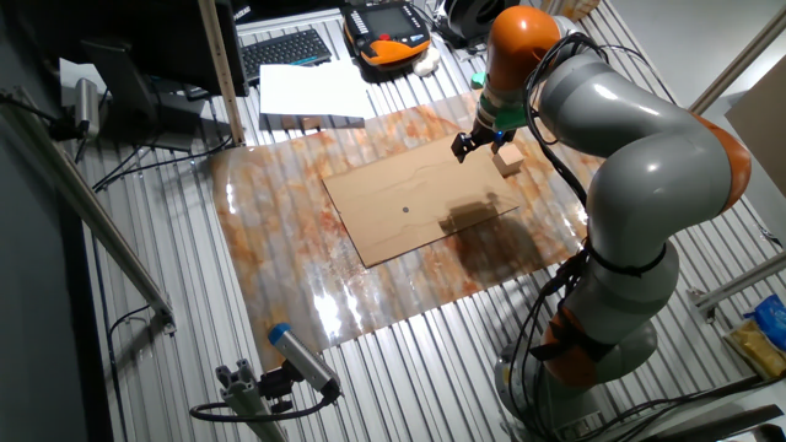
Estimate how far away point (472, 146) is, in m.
1.27
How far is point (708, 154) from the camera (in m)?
0.71
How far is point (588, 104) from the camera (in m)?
0.83
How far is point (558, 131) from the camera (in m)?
0.89
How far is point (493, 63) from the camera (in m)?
1.03
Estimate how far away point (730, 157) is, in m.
0.72
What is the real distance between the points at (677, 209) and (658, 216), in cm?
2.4
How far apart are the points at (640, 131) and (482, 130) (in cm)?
44.3
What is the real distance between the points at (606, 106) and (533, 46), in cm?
20.1
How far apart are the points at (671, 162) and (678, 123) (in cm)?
9.9
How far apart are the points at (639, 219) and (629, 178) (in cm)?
5.4
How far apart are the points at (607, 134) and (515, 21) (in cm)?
27.0
